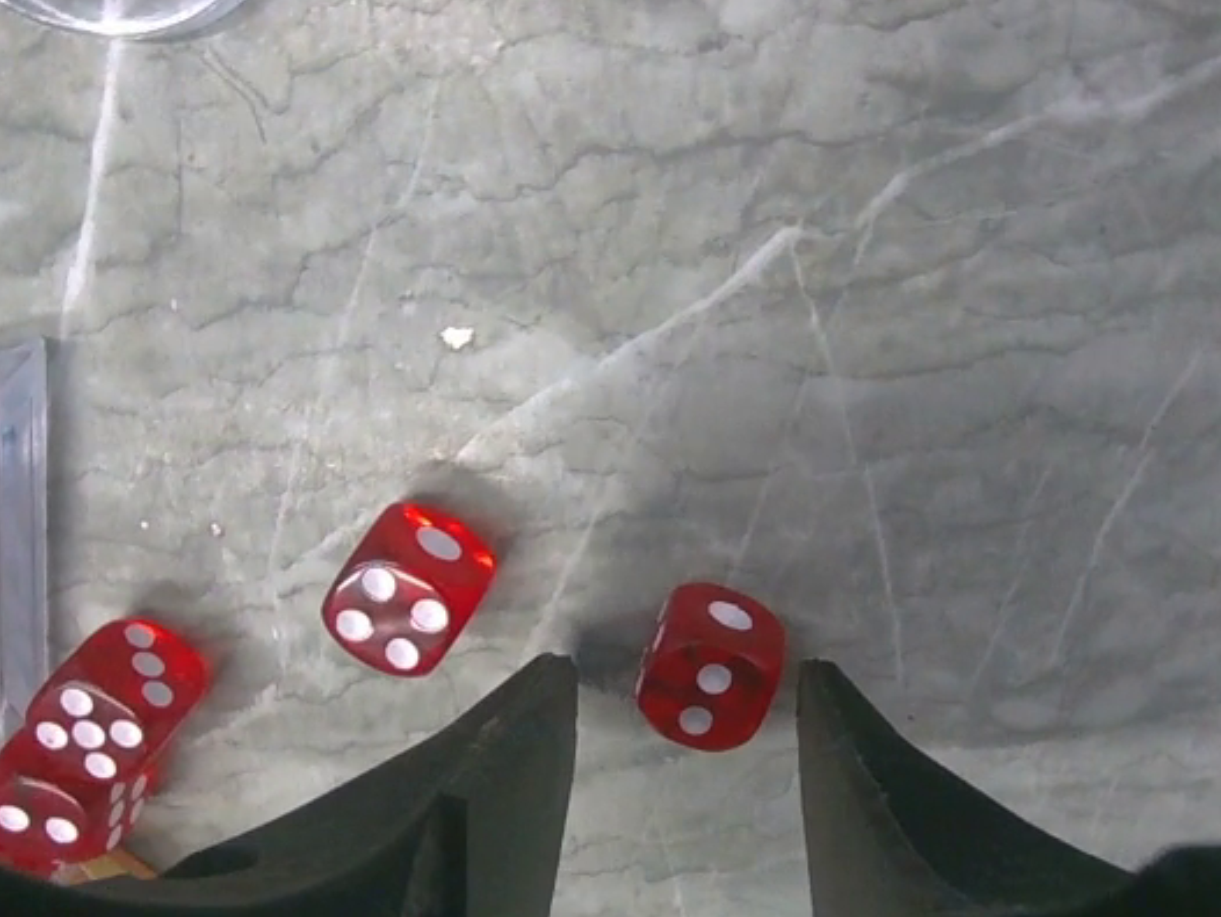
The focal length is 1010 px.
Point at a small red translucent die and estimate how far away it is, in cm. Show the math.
Position in the image: (75, 769)
Edge pixels: (28, 711), (152, 779)
Size in the image = √((152 − 28)² + (779 − 711)²) = 141 px
Physical size ≈ 1.9 cm
Distance from the camera = focal length × physical size / size in the image = 1010 × 1.9 / 141 = 13.6 cm
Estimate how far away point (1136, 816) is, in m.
0.17
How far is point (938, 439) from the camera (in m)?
0.14
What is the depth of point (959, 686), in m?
0.16
